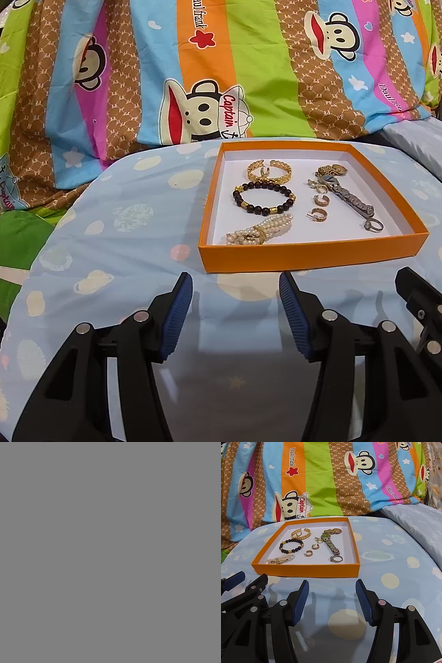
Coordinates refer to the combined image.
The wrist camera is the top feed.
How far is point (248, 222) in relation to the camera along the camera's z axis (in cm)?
20.4

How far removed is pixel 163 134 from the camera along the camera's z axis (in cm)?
44.0

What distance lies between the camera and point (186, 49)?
1.225ft

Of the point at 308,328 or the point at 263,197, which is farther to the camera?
the point at 263,197

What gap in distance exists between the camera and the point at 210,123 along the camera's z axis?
0.425m

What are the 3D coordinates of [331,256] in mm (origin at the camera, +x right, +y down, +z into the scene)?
(82, 27, 139)

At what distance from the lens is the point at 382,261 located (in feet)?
0.467

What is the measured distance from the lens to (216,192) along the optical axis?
0.735 ft

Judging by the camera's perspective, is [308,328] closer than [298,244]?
Yes

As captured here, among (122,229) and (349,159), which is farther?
(349,159)

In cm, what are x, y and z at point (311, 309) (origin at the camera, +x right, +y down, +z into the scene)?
(3.7, 3.7, 7.6)

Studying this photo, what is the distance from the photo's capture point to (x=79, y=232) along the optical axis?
0.735 ft

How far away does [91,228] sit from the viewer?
226 millimetres

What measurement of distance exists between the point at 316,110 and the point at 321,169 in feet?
0.851

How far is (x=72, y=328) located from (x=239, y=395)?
14.4 cm

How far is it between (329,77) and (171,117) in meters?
0.414

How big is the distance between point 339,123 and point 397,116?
0.224 m
